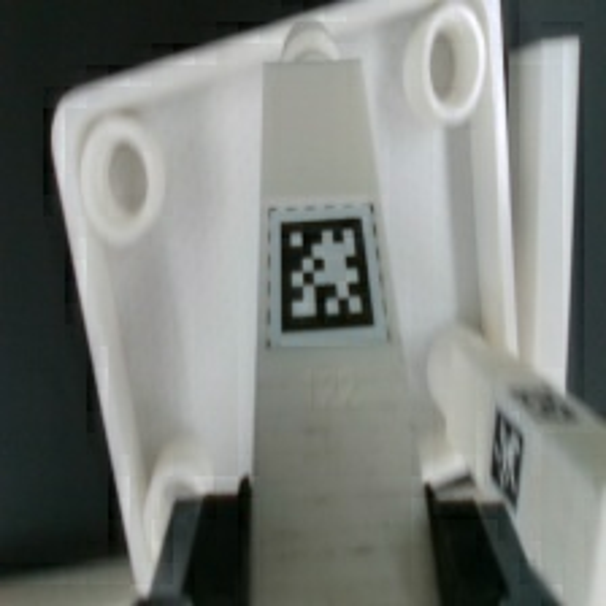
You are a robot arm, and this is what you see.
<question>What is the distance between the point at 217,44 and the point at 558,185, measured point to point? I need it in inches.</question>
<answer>7.4 inches</answer>
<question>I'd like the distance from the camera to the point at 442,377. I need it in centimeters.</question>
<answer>24.6 centimeters</answer>
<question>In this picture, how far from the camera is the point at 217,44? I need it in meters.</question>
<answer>0.220 meters</answer>
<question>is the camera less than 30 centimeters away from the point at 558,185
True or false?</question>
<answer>true</answer>
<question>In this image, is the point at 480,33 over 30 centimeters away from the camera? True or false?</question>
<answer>false</answer>
